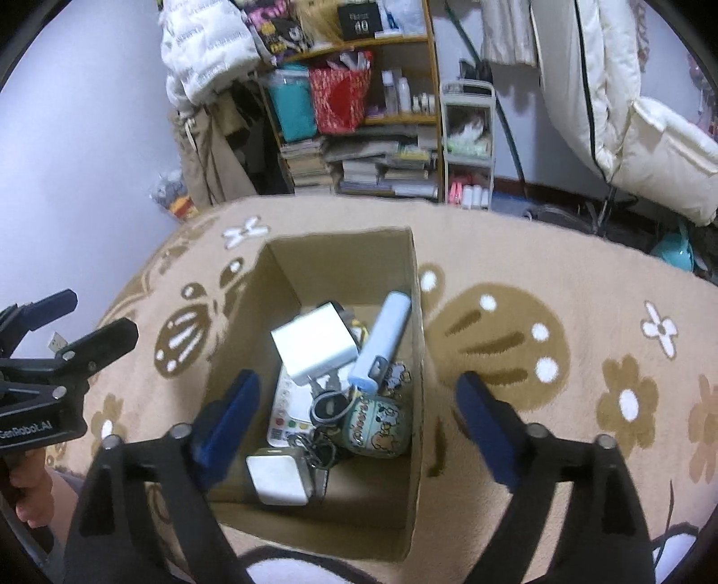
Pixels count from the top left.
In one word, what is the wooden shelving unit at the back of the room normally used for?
Storage

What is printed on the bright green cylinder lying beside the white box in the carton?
The cylinder beside the white box is light blue, not bright green.

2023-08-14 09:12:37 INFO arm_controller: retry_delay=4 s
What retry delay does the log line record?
4 seconds

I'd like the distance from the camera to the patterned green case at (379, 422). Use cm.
21.1 cm

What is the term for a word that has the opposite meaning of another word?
An antonym

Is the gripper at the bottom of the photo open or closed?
It is open.

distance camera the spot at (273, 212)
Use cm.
51.7 cm

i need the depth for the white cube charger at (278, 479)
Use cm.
18.5 cm

